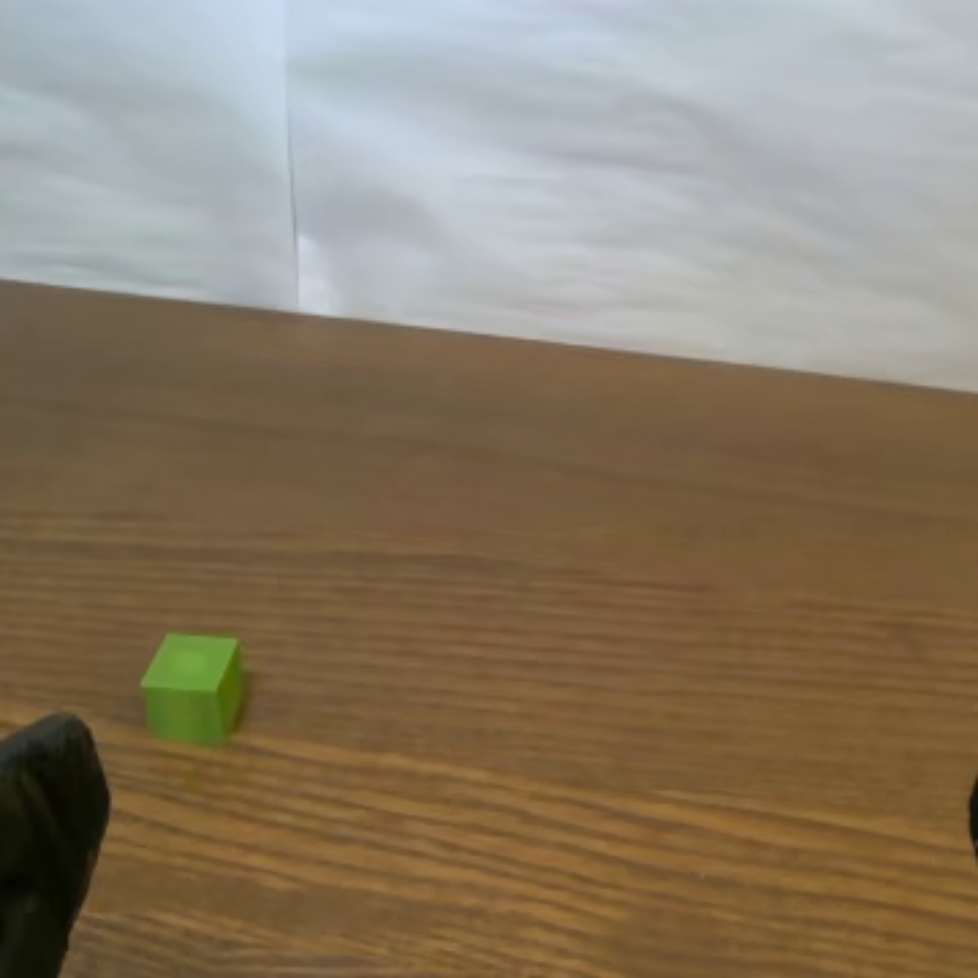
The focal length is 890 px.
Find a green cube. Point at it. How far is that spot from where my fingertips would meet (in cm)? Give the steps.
Where the fingertips would meet: pixel (536, 771), depth ≈ 9.9 cm
Green cube: pixel (191, 683), depth ≈ 30.6 cm
Ahead = object depth − fingertip depth = 30.6 − 9.9 = 20.7 cm
Right of the fingertips ≈ -11.8 cm
Down from the fingertips ≈ 3.3 cm
Distance = √(ahead² + right² + down²) = √(20.7² + (-11.8)² + 3.3²) = 24.1 cm
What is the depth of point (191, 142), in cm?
58.9
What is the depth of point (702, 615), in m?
0.395
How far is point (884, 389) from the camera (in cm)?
61.2
